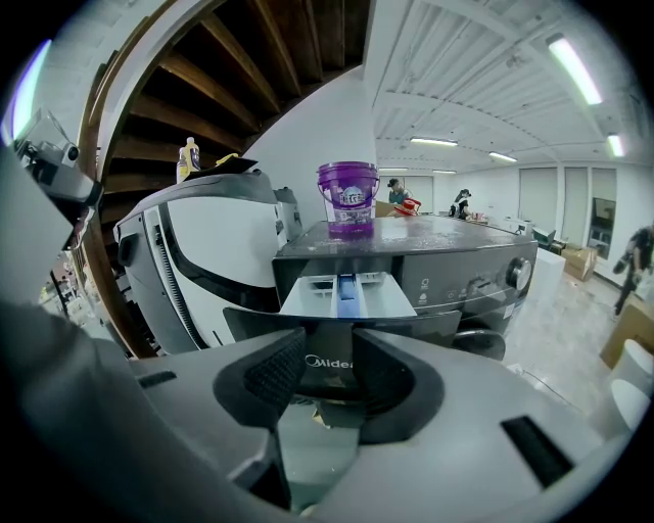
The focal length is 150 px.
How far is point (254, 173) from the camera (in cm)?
50.8
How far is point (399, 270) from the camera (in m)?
0.22
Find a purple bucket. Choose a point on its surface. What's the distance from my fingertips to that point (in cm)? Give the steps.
Where the fingertips would meet: at (320, 329), depth ≈ 10.7 cm
Purple bucket: at (348, 186), depth ≈ 36.0 cm
Ahead = object depth − fingertip depth = 36.0 − 10.7 = 25.3 cm
Right of the fingertips ≈ 5.4 cm
Down from the fingertips ≈ -22.9 cm
Straight-line distance = √(ahead² + right² + down²) = √(25.3² + 5.4² + (-22.9)²) = 34.5 cm
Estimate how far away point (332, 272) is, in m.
0.24
